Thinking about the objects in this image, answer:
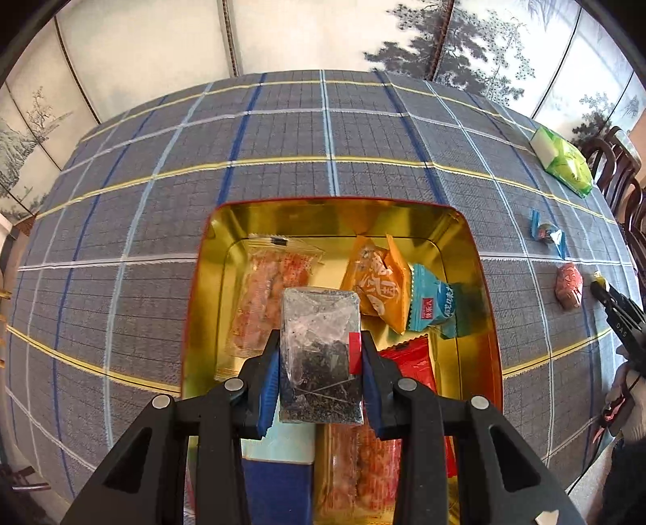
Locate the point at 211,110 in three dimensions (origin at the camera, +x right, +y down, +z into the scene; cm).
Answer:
(-16.4, -24.6, 28.6)

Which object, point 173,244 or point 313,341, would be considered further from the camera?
point 173,244

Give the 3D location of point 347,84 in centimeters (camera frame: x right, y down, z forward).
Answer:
(4.2, -31.3, 32.0)

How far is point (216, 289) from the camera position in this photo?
0.529 feet

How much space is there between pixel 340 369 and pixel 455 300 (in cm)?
11.8

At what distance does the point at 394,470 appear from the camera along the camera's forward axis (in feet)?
0.352

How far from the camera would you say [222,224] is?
0.511ft

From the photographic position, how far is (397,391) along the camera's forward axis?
73 mm

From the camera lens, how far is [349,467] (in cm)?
11.2

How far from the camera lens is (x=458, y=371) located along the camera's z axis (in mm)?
156

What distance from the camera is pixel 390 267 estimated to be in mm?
147

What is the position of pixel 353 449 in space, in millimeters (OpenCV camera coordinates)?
(18, 99, 116)

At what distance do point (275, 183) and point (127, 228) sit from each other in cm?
16.8

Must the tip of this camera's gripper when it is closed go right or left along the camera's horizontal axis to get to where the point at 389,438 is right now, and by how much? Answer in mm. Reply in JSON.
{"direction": "right", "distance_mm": 21}

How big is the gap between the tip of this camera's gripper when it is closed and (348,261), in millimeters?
74

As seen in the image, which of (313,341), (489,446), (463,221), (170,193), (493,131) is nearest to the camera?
(489,446)

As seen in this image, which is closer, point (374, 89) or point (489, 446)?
point (489, 446)

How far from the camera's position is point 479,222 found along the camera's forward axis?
21.2cm

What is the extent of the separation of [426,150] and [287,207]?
0.664ft

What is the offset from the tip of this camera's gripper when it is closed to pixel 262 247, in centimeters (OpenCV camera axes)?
(-4.2, -5.4, 4.4)

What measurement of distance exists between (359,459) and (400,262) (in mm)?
123

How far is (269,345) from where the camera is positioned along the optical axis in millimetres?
103

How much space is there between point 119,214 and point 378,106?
367 mm

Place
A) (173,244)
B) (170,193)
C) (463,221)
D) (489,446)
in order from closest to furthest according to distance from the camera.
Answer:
(489,446), (463,221), (173,244), (170,193)

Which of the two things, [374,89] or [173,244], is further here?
[374,89]

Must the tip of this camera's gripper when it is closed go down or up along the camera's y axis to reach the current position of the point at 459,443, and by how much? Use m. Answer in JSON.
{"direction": "down", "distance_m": 0.020}

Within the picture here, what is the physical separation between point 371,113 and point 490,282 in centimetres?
25.6
